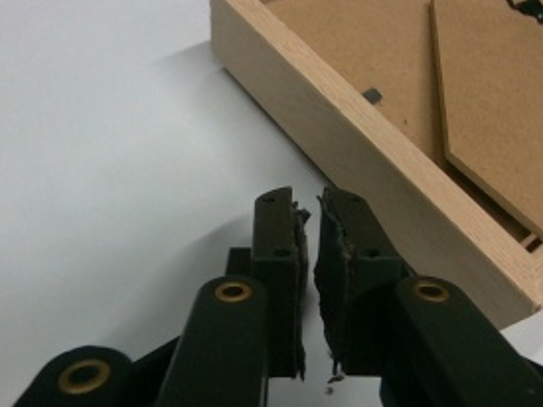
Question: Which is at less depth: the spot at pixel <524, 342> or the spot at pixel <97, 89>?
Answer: The spot at pixel <524, 342>.

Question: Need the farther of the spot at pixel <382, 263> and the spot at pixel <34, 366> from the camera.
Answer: The spot at pixel <34, 366>.

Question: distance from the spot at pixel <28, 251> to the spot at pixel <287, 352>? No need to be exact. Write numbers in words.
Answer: Seventy-seven millimetres.

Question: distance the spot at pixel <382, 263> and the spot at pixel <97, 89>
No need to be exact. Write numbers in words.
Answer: One hundred fourteen millimetres.

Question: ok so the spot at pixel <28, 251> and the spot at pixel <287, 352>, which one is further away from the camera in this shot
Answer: The spot at pixel <28, 251>.

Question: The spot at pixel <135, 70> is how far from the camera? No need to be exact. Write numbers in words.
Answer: One hundred forty-eight millimetres.

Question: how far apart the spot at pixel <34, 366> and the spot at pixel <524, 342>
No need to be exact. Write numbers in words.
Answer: One hundred twenty-three millimetres.

